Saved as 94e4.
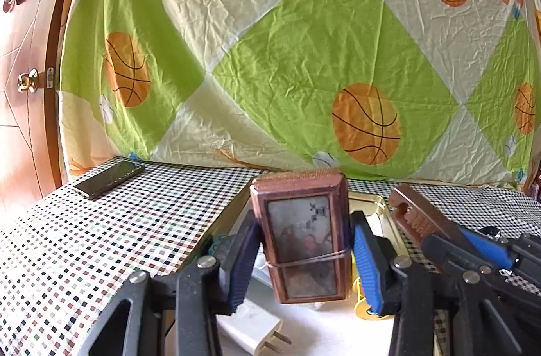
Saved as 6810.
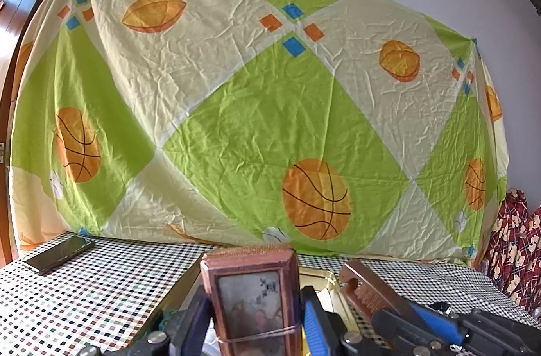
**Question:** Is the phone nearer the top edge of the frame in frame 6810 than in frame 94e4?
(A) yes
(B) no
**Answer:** B

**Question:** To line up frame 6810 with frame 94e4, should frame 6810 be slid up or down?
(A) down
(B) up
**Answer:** B

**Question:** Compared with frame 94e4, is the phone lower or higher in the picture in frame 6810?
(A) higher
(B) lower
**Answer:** B

